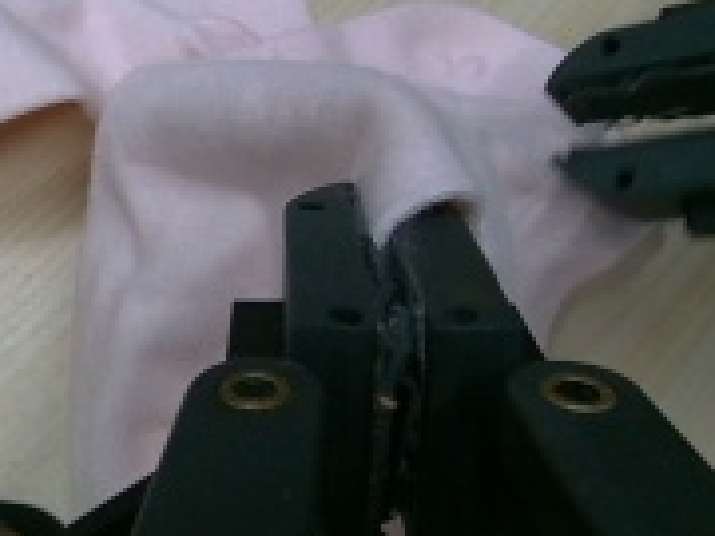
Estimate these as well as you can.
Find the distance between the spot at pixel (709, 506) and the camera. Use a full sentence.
From the lens, the spot at pixel (709, 506) is about 6cm away.
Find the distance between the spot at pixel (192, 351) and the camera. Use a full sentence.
From the lens, the spot at pixel (192, 351) is about 13cm away.
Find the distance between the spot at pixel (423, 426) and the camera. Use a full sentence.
From the lens, the spot at pixel (423, 426) is about 8cm away.
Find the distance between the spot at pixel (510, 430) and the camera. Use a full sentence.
From the lens, the spot at pixel (510, 430) is about 7cm away.
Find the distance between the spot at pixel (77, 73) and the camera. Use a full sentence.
From the lens, the spot at pixel (77, 73) is about 16cm away.
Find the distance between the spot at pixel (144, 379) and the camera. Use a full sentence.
From the lens, the spot at pixel (144, 379) is about 13cm away.
